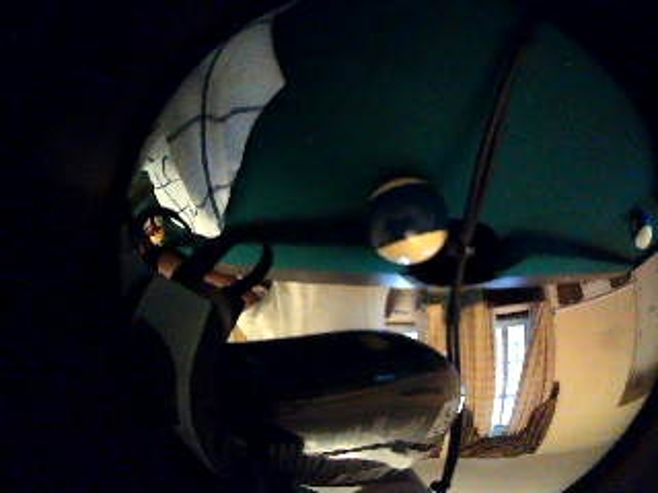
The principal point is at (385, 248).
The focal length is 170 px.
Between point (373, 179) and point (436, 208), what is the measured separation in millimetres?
52

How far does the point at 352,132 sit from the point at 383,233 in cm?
6.4

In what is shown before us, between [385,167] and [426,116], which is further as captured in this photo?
[385,167]

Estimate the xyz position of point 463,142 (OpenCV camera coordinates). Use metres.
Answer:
(0.046, -0.063, 0.080)

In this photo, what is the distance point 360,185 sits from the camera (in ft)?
0.384

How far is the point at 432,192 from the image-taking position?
9.1 centimetres

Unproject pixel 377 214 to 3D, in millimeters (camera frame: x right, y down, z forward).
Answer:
(-5, -19, 93)

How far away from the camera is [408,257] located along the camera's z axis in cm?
9.7

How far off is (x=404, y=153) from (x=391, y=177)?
21mm

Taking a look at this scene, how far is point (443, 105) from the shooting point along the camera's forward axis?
63 millimetres

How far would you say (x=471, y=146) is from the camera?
8.1 centimetres

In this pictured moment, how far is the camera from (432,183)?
0.111m

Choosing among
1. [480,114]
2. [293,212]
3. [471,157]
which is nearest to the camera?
[480,114]

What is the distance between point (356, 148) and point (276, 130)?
0.059m

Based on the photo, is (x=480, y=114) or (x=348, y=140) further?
(x=348, y=140)

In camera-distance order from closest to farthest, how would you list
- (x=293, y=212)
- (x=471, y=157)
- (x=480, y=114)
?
(x=480, y=114) → (x=471, y=157) → (x=293, y=212)

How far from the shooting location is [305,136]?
85 mm

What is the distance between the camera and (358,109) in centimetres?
7.2

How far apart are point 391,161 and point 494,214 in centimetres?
9.8

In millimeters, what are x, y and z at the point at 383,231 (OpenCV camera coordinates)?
(-1, -10, 92)

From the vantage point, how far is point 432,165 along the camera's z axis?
9.8 cm

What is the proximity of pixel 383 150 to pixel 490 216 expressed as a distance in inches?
4.13
